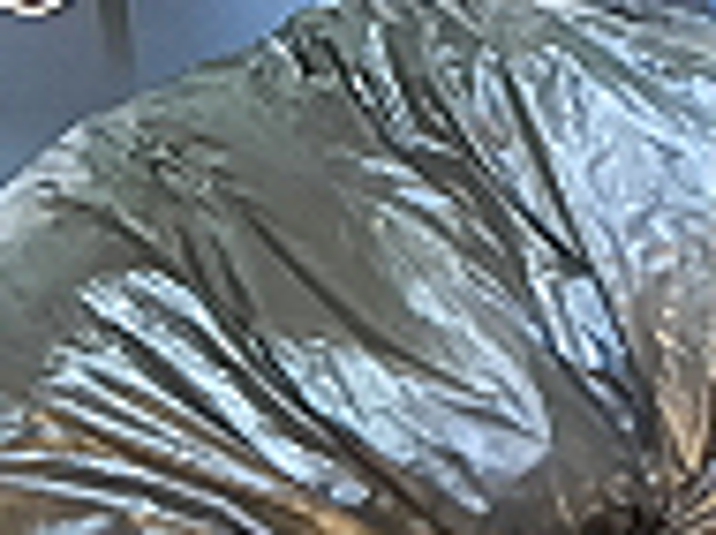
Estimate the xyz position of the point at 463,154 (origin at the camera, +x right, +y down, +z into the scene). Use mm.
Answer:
(22, -24, 142)

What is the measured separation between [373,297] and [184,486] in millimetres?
46

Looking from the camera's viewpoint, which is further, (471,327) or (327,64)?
(327,64)

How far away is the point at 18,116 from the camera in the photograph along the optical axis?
42.2 centimetres

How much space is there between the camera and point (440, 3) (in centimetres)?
16.9

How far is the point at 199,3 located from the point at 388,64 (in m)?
0.34

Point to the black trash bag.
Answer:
(267,305)

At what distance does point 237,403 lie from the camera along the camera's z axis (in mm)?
126

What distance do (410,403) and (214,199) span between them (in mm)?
64

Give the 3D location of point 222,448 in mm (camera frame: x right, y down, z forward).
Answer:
(-23, 32, 124)

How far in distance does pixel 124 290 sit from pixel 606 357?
9.3cm

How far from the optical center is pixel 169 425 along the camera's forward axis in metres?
0.13

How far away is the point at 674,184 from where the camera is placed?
0.13 m

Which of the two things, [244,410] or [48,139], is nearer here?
[244,410]

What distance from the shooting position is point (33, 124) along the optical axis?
0.42m

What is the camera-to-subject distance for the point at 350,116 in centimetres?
15.8

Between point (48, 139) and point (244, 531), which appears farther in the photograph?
point (48, 139)

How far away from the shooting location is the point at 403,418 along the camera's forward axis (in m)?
0.12
